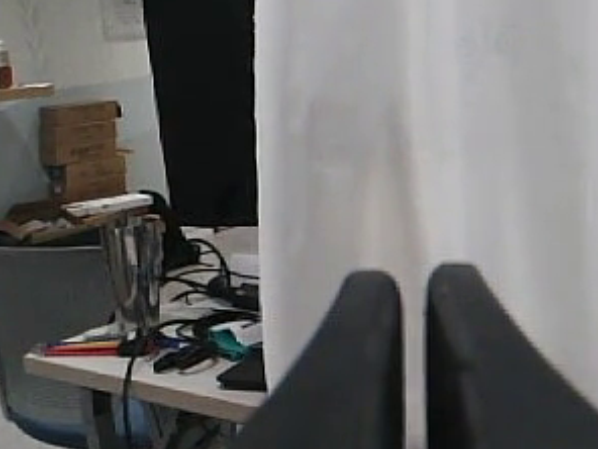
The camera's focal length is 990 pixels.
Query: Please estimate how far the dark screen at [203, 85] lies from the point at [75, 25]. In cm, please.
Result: approx 470.5 centimeters
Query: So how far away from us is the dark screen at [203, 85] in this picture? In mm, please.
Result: About 1509 millimeters.
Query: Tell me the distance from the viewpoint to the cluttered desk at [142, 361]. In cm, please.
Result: Depth: 151.9 centimeters.
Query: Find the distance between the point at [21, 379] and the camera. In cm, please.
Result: The depth is 233.6 centimeters.
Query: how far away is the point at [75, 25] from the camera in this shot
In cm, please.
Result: I'd say 595.7 centimeters.
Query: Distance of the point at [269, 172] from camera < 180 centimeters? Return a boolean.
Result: true
